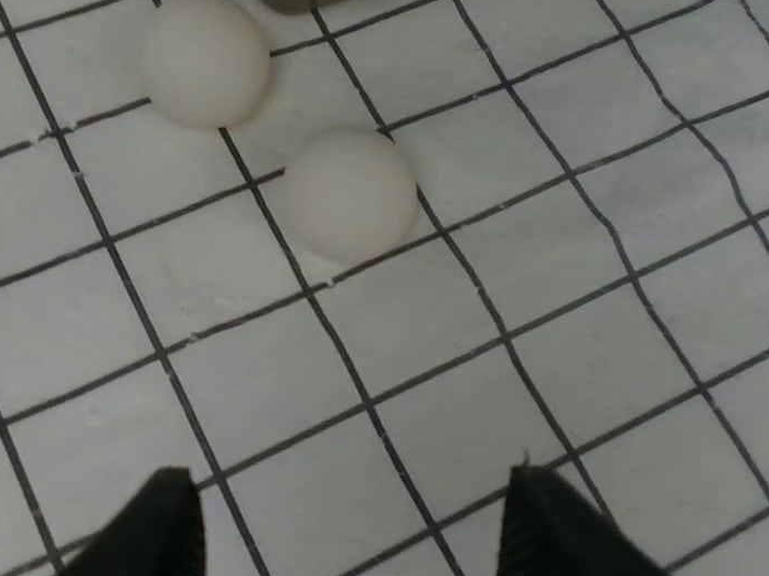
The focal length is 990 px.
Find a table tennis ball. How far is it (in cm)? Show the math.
Position in the image: (204, 50)
Edges: (143, 61), (269, 61)
Size in pixels = 269 - 143 = 126 px
Actual size ≈ 3.8 cm
Depth = focal length * actual size / size in pixels = 990 * 3.8 / 126 = 29.9 cm
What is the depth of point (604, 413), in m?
0.301
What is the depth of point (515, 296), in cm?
31.1
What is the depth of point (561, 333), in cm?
30.9
